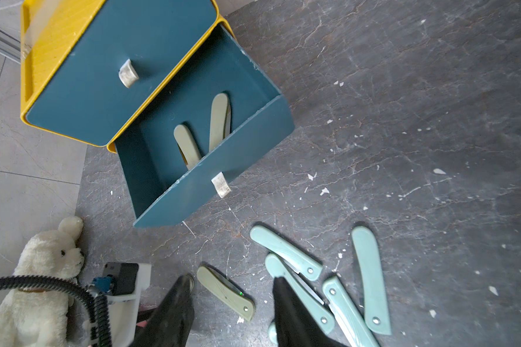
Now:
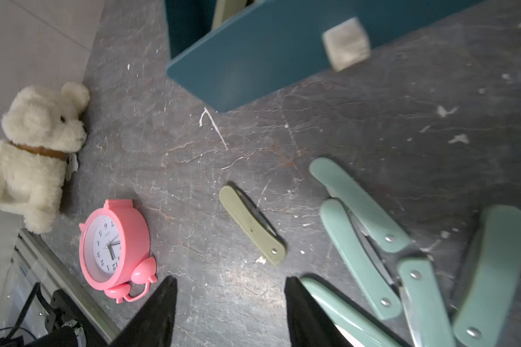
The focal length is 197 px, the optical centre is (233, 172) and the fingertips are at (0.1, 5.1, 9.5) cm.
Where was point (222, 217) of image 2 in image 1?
[204, 294]
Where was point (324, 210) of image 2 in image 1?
[268, 264]
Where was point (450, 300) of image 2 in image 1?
[358, 302]
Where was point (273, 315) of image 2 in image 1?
out of view
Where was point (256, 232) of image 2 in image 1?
[230, 297]
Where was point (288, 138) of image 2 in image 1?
[233, 217]
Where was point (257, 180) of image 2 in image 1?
[221, 255]
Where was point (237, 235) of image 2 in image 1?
[218, 305]
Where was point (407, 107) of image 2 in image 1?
[293, 179]
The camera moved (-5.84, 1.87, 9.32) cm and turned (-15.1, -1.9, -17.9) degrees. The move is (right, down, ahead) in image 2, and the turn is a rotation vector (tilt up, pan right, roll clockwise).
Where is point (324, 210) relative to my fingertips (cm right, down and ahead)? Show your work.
In image 1: (268, 264)
Lens distortion: small
Corrected for the turn = (268, 264) rotated by (15.1, 1.9, 17.9) degrees = (251, 214)
Parallax in x = 251 - 324 = -73 px
Pixels from centre = 251 - 233 = 18 px
Depth = (focal length · move right - pixels from centre · move ahead) / parallax = (197 · (-5.84) - 18 · 9.32) / (-73) = (-1150.48 - 167.76) / (-73) = -1318.24 / (-73) = 18.1 cm
Right of the camera ≈ 8.4 cm
Down from the camera ≈ 3.2 cm
From the fingertips = (right, down, depth) - fingertips = (8.4, 3.2, 18.1) - (0.1, 5.1, 9.5) = (8.3, -1.9, 8.6) cm
Between the fingers? no
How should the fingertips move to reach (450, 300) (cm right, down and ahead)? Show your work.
In image 1: (358, 302)
Lens distortion: small
Corrected for the turn = (358, 302) rotated by (15.1, 1.9, 17.9) degrees = (316, 267)
Parallax in x = 316 - 450 = -134 px
Pixels from centre = 316 - 233 = 83 px
Depth = (focal length · move right - pixels from centre · move ahead) / parallax = (197 · (-5.84) - 83 · 9.32) / (-134) = (-1150.48 - 773.56) / (-134) = -1924.04 / (-134) = 14.4 cm
Right of the camera ≈ 15.9 cm
Down from the camera ≈ 8.7 cm
From the fingertips = (right, down, depth) - fingertips = (15.9, 8.7, 14.4) - (0.1, 5.1, 9.5) = (15.8, 3.6, 4.9) cm
Between the fingers? no
